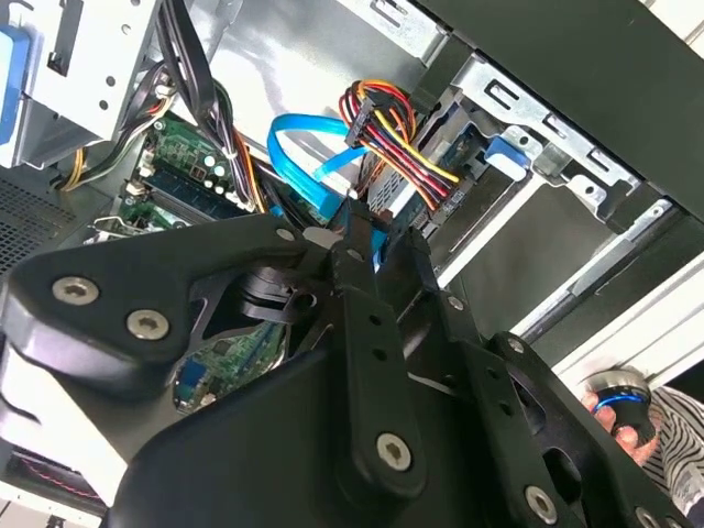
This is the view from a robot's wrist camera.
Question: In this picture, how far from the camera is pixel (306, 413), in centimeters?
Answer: I'd say 7.4 cm.

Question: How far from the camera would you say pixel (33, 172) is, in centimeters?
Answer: It's about 33.5 cm away.

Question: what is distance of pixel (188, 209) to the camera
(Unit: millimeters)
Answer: It's roughly 318 mm from the lens.

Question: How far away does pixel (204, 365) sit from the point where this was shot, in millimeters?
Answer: Looks like 448 mm.

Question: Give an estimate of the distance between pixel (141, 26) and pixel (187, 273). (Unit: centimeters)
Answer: Estimated: 11.2 cm.

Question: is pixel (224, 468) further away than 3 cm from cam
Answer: yes

